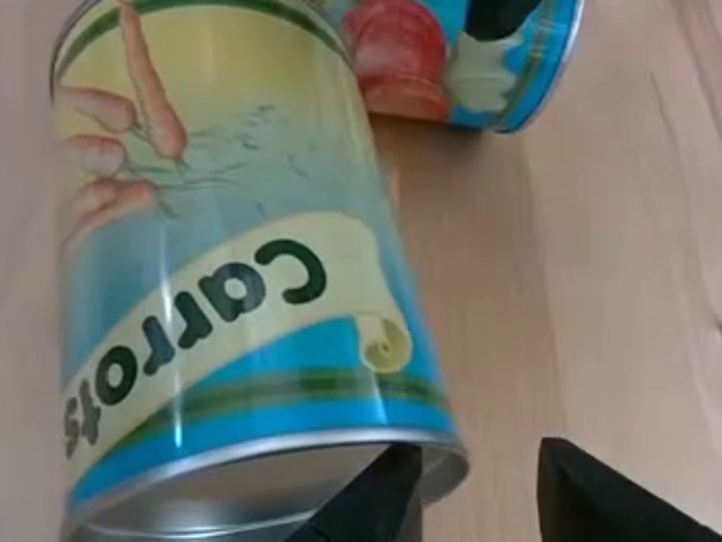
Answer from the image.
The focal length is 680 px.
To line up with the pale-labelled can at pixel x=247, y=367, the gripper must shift left.
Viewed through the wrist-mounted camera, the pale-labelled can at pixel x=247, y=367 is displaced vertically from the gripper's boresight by 1.9 cm up.
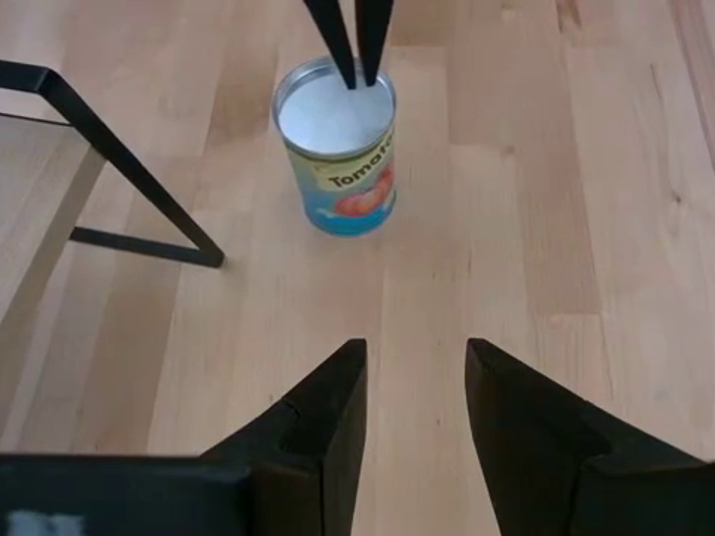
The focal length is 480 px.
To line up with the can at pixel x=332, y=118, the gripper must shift left.
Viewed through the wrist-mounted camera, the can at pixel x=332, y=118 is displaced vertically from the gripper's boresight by 4.5 cm up.
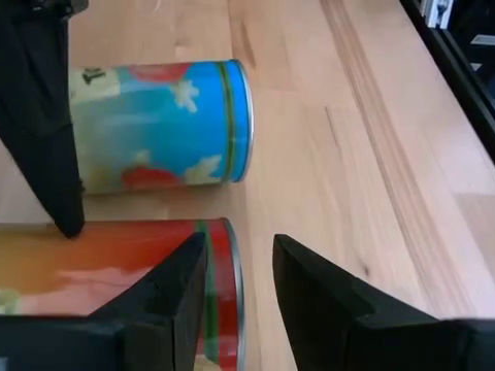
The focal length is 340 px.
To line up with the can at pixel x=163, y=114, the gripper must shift left.
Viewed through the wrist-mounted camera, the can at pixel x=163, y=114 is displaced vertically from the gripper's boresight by 3.8 cm up.
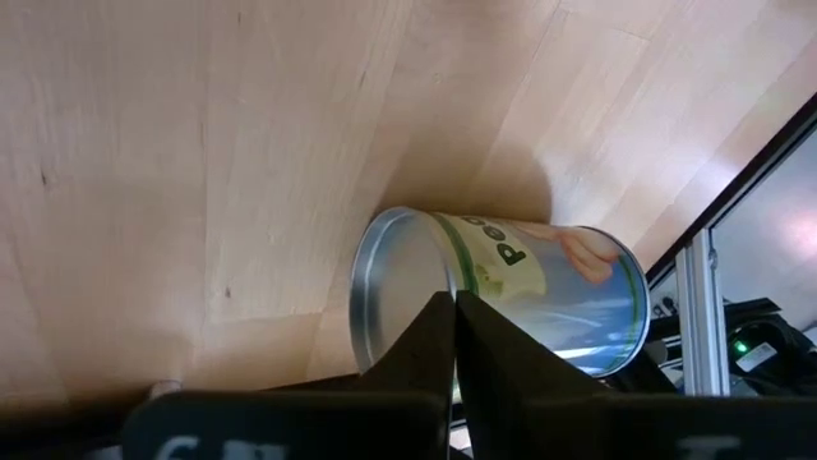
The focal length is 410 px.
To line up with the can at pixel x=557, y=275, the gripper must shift right.
